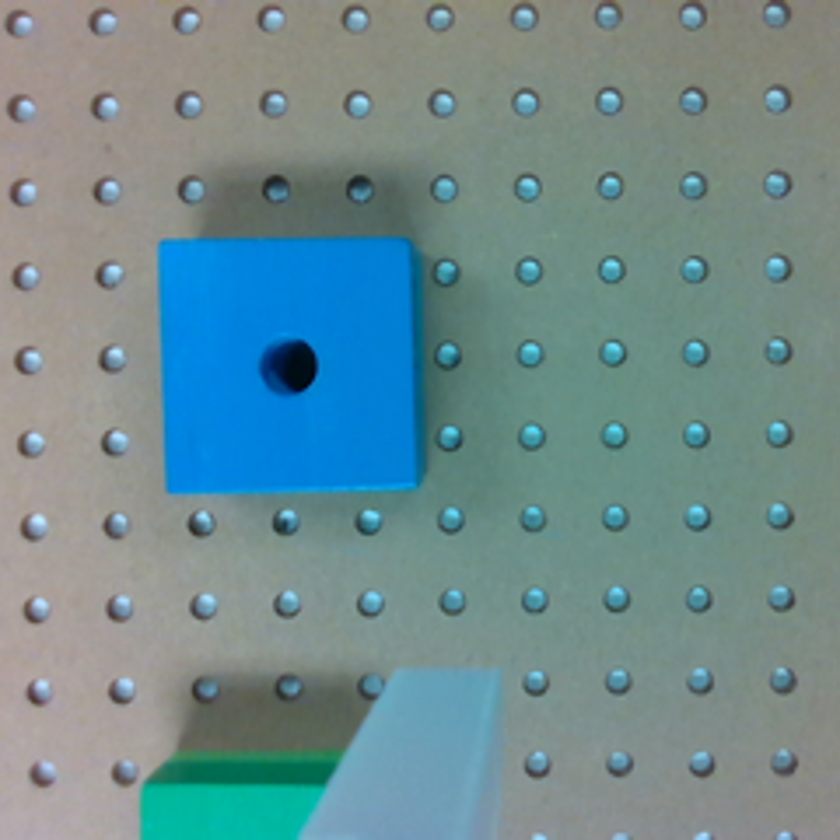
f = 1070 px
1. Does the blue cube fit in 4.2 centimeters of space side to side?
No
